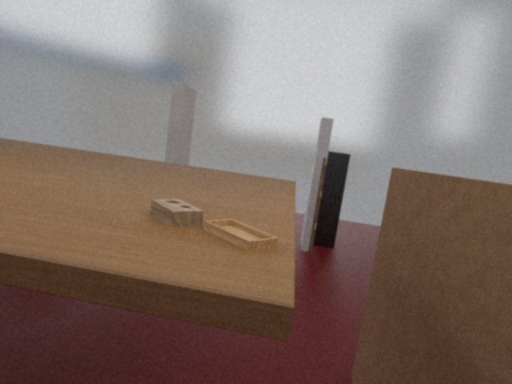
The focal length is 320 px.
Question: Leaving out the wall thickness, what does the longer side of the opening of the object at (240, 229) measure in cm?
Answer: 8

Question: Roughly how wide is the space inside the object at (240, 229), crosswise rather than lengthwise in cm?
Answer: 4

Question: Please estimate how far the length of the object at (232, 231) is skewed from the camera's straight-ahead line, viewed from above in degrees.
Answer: 44

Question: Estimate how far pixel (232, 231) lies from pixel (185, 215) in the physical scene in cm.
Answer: 6

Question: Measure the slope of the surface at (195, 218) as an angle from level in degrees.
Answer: 90

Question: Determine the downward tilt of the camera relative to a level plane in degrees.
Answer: 8

